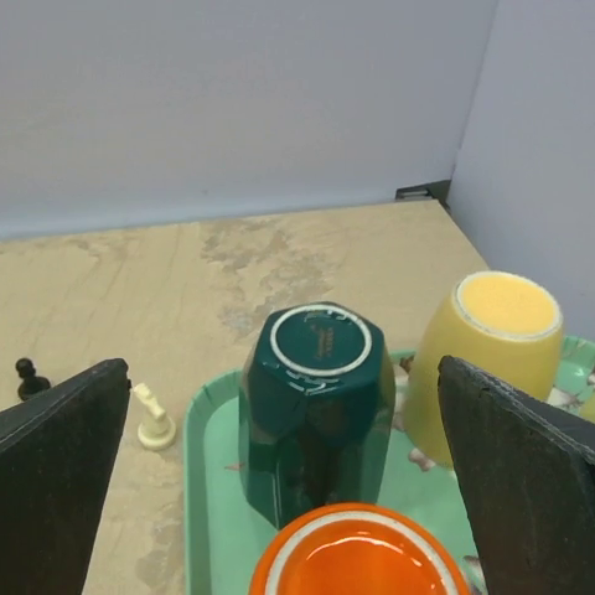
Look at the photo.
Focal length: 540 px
Question: Robot, is the green tray at (229, 533) under 10 inches from your finger tips?
Answer: yes

Question: how far forward must the claw go to be level with the dark green mug at (316, 391)
Answer: about 1.9 inches

Question: How far left or right should I steer the arm to line up with the dark green mug at (316, 391)?
Answer: right 0.6 inches

